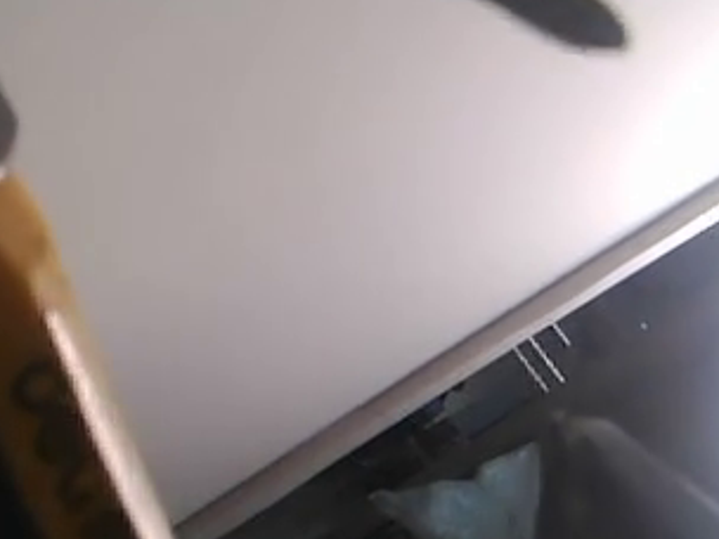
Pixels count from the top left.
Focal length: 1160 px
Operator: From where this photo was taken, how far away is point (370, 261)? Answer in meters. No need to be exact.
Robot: 1.07 m.
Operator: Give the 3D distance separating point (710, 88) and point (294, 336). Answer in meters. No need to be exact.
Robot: 0.46 m.
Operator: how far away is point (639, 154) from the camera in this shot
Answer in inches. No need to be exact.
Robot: 46 in.
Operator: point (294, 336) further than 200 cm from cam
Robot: No.
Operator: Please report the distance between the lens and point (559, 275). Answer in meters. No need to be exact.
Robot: 1.34 m.
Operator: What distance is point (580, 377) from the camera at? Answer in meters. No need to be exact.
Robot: 2.77 m.
